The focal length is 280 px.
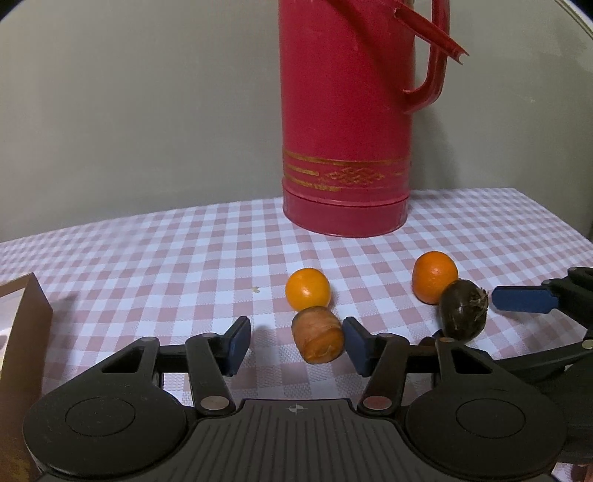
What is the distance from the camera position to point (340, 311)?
0.19m

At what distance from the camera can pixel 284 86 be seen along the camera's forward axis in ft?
0.79

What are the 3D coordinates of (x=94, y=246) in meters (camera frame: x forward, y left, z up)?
(0.280, 0.255, 0.012)

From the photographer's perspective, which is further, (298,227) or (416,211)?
(416,211)

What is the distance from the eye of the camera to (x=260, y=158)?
376 millimetres

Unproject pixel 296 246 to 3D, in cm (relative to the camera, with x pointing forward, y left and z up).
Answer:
(26.8, 0.1, 0.9)

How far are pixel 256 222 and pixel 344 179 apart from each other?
0.11 metres

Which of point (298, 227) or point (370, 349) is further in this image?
point (298, 227)

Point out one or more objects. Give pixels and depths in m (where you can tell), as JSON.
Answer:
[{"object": "pink-checked tablecloth", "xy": [148, 260], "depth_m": 0.252}, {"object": "brown box", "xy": [22, 334]}, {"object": "tall red thermos", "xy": [347, 122], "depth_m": 0.223}]

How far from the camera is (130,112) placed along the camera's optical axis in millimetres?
304

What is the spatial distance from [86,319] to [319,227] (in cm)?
24.1

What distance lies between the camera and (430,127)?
0.37 m

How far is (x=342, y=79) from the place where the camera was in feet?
0.66

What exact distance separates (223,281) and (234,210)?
14.0 centimetres

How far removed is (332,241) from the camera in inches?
10.69

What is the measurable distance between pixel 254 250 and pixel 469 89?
1.429 ft

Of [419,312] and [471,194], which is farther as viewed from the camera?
[471,194]

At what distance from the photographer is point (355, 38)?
174mm
